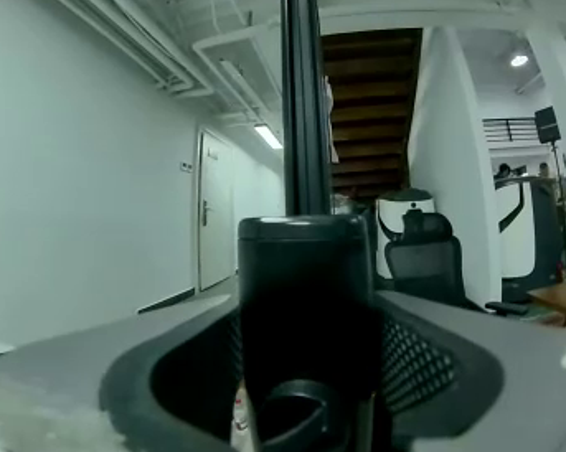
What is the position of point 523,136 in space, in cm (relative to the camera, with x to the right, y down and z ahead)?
(459.0, -142.9, 335.2)

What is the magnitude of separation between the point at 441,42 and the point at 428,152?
43.12 inches

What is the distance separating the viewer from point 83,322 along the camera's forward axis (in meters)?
1.548

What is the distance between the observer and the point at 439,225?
1.276 m

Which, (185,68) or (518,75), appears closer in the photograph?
(185,68)

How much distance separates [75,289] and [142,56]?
1896mm

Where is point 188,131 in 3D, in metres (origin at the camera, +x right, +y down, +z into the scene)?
(-1.111, -1.064, 2.649)

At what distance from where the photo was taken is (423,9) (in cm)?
118.7

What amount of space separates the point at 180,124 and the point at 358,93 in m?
1.951

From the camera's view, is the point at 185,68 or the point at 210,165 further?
the point at 210,165

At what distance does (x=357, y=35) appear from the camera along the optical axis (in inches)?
64.96

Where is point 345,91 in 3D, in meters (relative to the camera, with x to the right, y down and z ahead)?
(0.618, -1.292, 2.134)

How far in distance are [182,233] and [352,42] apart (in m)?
2.567

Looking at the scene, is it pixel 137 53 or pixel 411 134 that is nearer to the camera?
pixel 137 53

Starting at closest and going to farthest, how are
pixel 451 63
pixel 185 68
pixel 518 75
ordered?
pixel 451 63 → pixel 185 68 → pixel 518 75

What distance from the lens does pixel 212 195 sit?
3.135 meters

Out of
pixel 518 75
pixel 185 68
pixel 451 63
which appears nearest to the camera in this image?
pixel 451 63

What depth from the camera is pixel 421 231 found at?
1281 mm

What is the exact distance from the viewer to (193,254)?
2888mm

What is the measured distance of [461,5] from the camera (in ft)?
3.590

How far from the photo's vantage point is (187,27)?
1664mm

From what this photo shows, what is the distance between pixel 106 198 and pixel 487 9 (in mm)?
3293

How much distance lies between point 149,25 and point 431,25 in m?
2.145
